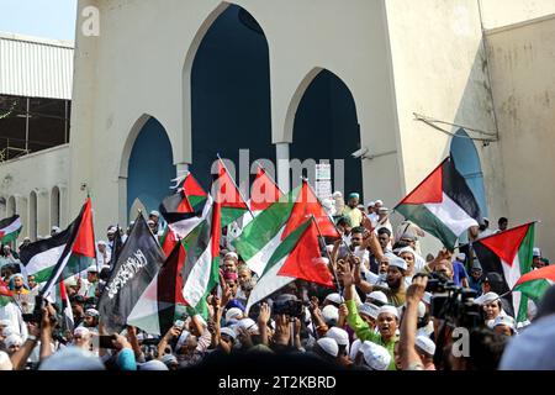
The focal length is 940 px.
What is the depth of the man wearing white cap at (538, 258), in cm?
1082.4
